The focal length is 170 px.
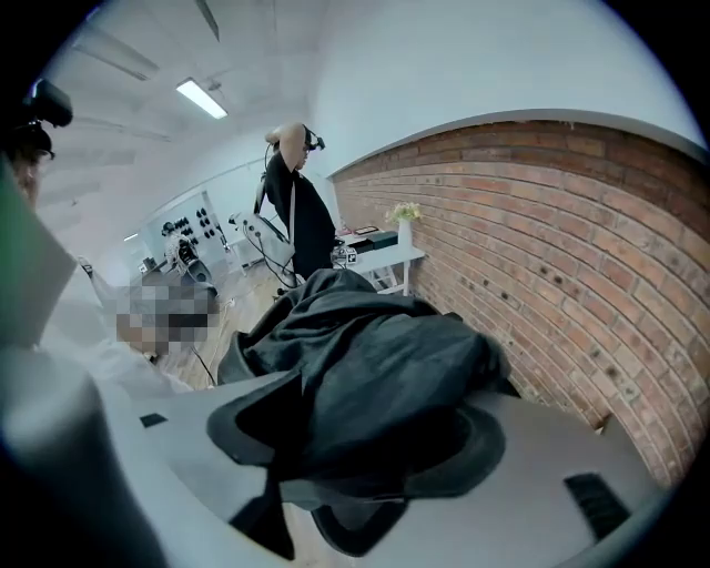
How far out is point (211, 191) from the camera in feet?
8.019

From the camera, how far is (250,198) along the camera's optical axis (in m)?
2.784

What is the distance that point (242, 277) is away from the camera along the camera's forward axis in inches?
119.18

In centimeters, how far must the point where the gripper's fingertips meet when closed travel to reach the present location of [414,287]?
136.6

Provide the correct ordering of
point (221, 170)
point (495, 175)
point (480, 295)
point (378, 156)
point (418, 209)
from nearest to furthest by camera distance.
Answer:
point (495, 175) → point (480, 295) → point (418, 209) → point (378, 156) → point (221, 170)

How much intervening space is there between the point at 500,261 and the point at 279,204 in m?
1.093

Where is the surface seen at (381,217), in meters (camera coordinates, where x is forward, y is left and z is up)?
(1.576, -0.252, 0.713)

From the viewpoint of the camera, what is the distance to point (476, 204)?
0.575 metres

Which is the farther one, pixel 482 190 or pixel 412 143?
pixel 412 143

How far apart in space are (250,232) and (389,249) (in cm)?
91.1

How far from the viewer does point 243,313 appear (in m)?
2.025

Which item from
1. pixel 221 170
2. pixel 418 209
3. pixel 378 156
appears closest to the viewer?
pixel 418 209

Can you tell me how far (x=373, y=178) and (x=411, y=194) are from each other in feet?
2.124

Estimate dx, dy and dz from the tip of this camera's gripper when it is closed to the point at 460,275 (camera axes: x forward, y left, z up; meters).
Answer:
(0.702, -0.569, 0.129)

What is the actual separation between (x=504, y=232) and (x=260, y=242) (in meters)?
1.153

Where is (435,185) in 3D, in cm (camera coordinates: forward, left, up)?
(76.1, -42.5, 55.5)

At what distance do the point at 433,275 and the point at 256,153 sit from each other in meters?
3.712

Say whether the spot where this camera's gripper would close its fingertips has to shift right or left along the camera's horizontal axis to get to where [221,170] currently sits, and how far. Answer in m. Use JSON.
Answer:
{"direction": "left", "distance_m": 2.590}

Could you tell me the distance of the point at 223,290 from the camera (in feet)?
9.044

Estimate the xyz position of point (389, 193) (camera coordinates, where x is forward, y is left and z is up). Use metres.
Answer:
(1.253, -0.282, 0.792)

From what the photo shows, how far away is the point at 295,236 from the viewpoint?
3.073 feet

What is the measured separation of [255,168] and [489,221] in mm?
3789

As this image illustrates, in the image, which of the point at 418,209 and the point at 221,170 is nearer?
the point at 418,209

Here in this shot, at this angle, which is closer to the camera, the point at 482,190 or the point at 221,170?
the point at 482,190

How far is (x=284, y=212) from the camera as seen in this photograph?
0.839 meters

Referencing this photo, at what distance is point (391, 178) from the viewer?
1144 millimetres
